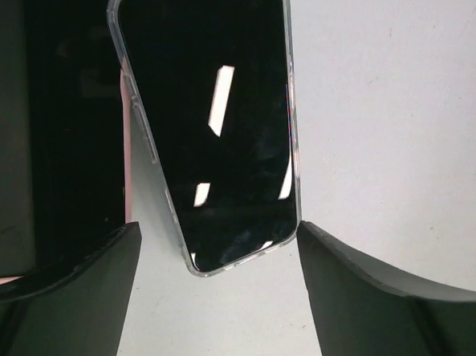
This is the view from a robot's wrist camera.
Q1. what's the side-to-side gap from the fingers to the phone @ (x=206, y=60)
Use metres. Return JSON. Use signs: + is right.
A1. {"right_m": -0.005}

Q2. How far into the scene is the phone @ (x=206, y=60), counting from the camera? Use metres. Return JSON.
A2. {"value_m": 0.136}

